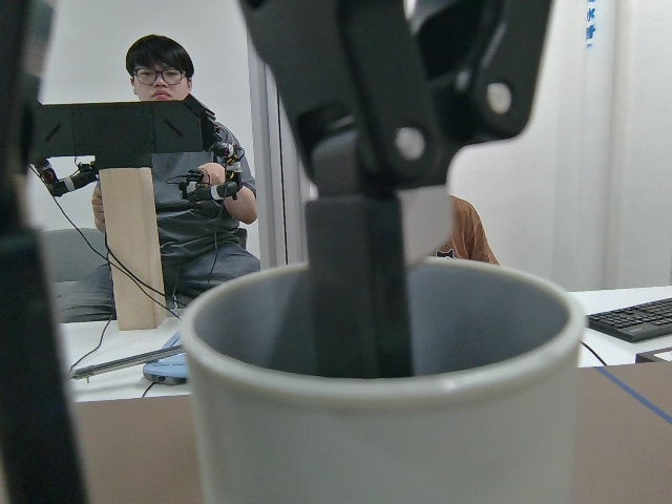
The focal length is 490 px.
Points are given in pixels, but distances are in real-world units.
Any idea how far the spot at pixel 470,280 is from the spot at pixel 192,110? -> 43.8 inches
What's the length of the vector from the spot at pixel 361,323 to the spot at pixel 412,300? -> 1.8 inches
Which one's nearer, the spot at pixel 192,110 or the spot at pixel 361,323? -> The spot at pixel 361,323
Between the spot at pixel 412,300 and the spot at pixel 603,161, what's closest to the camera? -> The spot at pixel 412,300
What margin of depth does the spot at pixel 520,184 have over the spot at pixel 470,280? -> 96.8 inches
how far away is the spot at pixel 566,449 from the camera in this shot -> 3.9 inches
